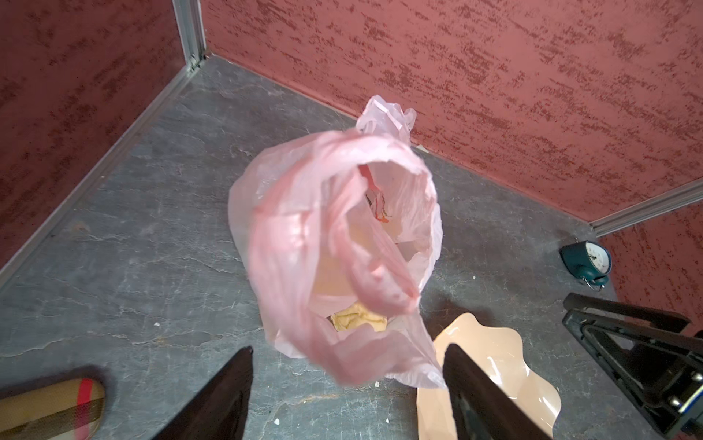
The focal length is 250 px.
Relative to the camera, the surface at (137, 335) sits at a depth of 30.3 cm.
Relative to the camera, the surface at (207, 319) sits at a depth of 33.3 cm.
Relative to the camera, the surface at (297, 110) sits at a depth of 54.9 cm.
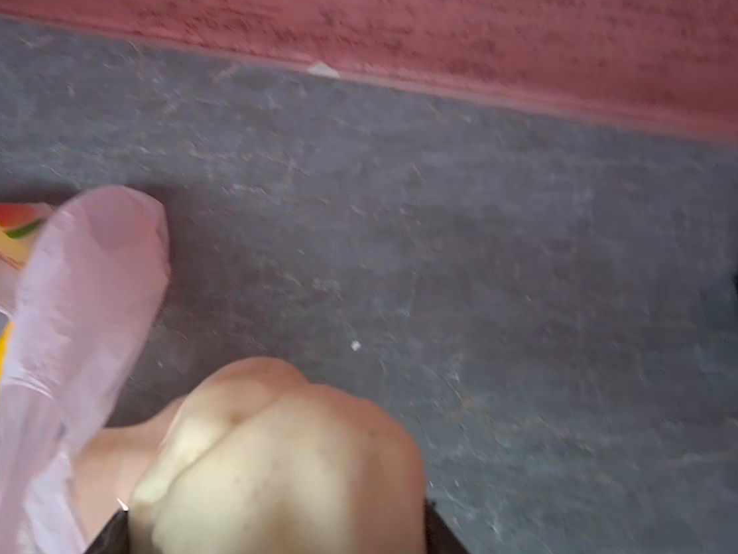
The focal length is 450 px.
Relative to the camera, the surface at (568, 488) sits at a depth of 35.9 cm.
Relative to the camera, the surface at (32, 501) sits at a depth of 16.4 cm.
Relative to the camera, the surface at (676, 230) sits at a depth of 46.0 cm.
